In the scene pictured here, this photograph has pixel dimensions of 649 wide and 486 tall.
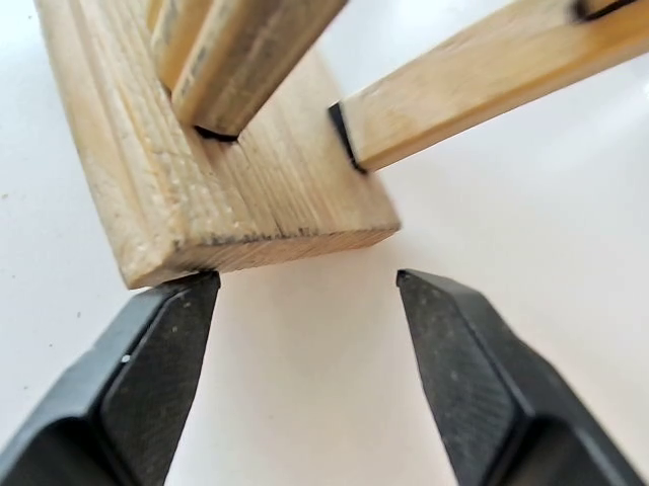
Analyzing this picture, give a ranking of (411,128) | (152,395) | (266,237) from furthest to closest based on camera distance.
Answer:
(411,128) > (266,237) > (152,395)

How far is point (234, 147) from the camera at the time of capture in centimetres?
8.9

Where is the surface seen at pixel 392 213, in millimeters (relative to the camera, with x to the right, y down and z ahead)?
(38, -25, 160)

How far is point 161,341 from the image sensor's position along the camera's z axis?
6.5 cm

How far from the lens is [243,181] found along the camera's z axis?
0.282ft

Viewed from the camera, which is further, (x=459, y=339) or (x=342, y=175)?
(x=342, y=175)

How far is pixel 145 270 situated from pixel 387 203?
0.121m

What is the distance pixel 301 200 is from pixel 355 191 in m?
0.046

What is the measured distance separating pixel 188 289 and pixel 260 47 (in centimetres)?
5.5

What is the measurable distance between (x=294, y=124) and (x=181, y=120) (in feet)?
0.179

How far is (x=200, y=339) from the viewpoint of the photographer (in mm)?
83

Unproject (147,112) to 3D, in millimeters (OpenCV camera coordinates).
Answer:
(-42, -36, 76)

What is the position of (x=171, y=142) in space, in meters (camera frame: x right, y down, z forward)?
(-0.036, -0.029, 0.076)

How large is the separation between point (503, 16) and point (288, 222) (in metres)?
0.110

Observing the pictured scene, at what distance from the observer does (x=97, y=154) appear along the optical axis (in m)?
0.080

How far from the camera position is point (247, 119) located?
0.083m

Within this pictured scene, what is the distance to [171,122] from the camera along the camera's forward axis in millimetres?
78

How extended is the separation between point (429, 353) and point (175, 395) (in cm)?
6.2

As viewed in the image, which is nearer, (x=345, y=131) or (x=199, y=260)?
(x=199, y=260)

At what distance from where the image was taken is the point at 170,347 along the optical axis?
6.8 centimetres

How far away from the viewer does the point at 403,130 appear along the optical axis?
0.137 m

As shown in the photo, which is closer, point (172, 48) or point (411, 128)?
point (172, 48)

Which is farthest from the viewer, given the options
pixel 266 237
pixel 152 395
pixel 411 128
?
pixel 411 128
